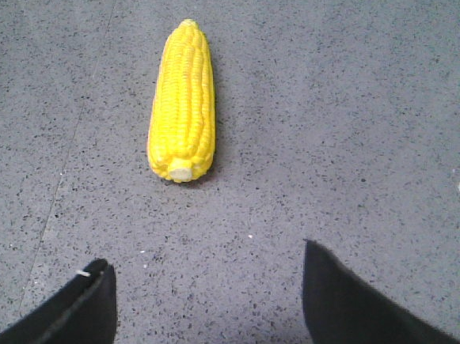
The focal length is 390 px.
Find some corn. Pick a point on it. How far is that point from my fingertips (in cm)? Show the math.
Where the fingertips would meet: at (214, 285), depth ≈ 11.7 cm
Corn: at (180, 143), depth ≈ 27.2 cm
Forward = object depth - fingertip depth = 27.2 - 11.7 = 15.5 cm
Right of the fingertips ≈ -1.9 cm
Down from the fingertips ≈ -5.6 cm
Total distance = √(forward² + right² + down²) = √(15.5² + (-1.9)² + (-5.6)²) = 16.6 cm
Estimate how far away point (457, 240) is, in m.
0.276
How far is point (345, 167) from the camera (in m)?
0.312
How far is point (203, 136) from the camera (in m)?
0.280
